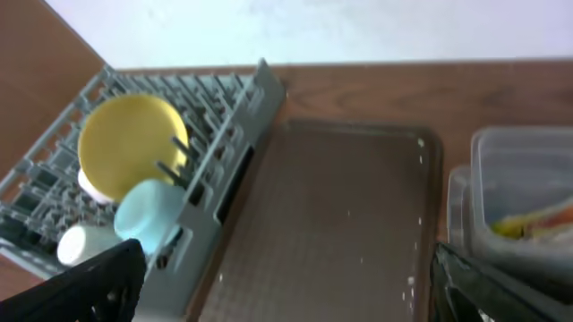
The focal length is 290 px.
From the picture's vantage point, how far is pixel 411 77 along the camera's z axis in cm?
52.5

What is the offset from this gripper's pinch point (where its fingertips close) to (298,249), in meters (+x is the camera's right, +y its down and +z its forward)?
(0.021, 0.094, 0.324)

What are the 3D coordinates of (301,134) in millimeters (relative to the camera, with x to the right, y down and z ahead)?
(32, -46, 535)

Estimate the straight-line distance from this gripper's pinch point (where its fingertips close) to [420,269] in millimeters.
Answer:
324

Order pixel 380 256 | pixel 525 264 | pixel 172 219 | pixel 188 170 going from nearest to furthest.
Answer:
pixel 525 264 → pixel 380 256 → pixel 172 219 → pixel 188 170

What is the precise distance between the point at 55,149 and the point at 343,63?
689 millimetres

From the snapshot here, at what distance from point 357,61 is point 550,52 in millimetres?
296

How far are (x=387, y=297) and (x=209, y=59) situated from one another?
0.657 metres

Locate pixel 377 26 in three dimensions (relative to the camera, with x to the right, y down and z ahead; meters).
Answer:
(0.163, -0.233, 0.504)

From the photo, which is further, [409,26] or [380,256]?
[409,26]

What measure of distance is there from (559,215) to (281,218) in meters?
0.336

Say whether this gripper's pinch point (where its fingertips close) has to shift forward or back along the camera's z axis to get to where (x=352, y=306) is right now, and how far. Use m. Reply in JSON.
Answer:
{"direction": "forward", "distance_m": 0.262}

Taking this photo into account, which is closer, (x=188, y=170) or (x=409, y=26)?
(x=409, y=26)

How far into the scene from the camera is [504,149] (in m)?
0.326

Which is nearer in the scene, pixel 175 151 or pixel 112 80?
pixel 175 151

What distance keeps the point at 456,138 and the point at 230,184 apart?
0.361 meters

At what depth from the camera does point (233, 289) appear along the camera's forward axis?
41.8cm

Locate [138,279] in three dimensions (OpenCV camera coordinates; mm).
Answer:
(-47, 38, 92)

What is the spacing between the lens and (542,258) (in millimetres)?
256

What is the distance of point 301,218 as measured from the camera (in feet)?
1.456

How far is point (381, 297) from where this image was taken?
1.153 ft

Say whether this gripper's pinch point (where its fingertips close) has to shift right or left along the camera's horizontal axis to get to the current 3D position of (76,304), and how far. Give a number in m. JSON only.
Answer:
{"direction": "left", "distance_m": 0.047}

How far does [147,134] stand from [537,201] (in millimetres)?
574

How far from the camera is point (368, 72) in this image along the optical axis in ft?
1.864

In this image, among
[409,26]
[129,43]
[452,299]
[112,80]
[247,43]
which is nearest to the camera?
[452,299]

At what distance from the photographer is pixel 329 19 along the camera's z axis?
527 millimetres

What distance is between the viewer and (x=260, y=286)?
0.408 m
